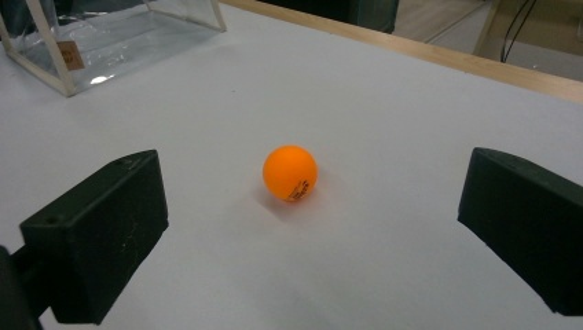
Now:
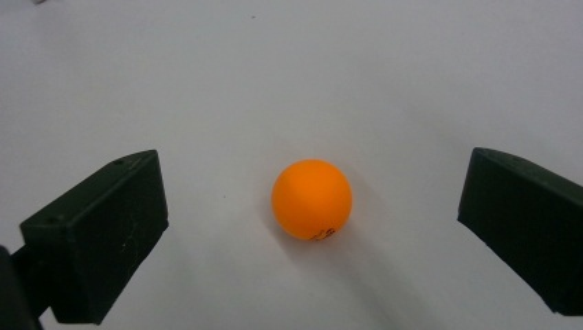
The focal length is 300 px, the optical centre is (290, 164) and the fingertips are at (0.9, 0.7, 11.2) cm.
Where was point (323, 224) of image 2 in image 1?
[300, 178]
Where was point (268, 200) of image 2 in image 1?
[260, 175]
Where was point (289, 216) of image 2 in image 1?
[275, 176]
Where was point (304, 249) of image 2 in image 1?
[290, 211]
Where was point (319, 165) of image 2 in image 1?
[292, 146]
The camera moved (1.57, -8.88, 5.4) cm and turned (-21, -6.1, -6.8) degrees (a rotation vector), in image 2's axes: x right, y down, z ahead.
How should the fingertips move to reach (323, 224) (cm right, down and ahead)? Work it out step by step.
Match in image 1: (300, 178)
Lens distortion: small
Corrected for the turn = (300, 178) rotated by (21, 6.1, 6.8) degrees = (339, 68)
Shift in y = 68 − 224 = -156 px
Pixels from centre = 68 − 164 = -96 px
Depth = (focal length × move down − pixels from centre × move ahead) ÷ shift = (300 × (-8.88) − (-96) × 5.4) ÷ (-156) = (-2664 − (-518.4)) ÷ (-156) = -2145.6 ÷ (-156) = 13.8 cm
Right of the camera = (x − centre x) × depth ÷ focal length = (323 − 290) × 13.8 ÷ 300 = 1.5 cm
Down from the camera = (y − centre y) × depth ÷ focal length = (224 − 164) × 13.8 ÷ 300 = 2.8 cm
Offset = (right, down, depth) − fingertips = (1.5, 2.8, 13.8) − (0.9, 0.7, 11.2) = (0.6, 2.1, 2.6) cm
Between the fingers? no
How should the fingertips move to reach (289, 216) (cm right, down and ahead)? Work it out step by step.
Match in image 1: (275, 176)
Lens distortion: small
Corrected for the turn = (275, 176) rotated by (21, 6.1, 6.8) degrees = (313, 63)
Shift in y = 63 − 216 = -153 px
Pixels from centre = 63 − 164 = -101 px
Depth = (focal length × move down − pixels from centre × move ahead) ÷ shift = (300 × (-8.88) − (-101) × 5.4) ÷ (-153) = (-2664 − (-545.4)) ÷ (-153) = -2118.6 ÷ (-153) = 13.8 cm
Right of the camera = (x − centre x) × depth ÷ focal length = (289 − 290) × 13.8 ÷ 300 = 0.0 cm
Down from the camera = (y − centre y) × depth ÷ focal length = (216 − 164) × 13.8 ÷ 300 = 2.4 cm
Offset = (right, down, depth) − fingertips = (0.0, 2.4, 13.8) − (0.9, 0.7, 11.2) = (-0.9, 1.7, 2.6) cm
Between the fingers? no
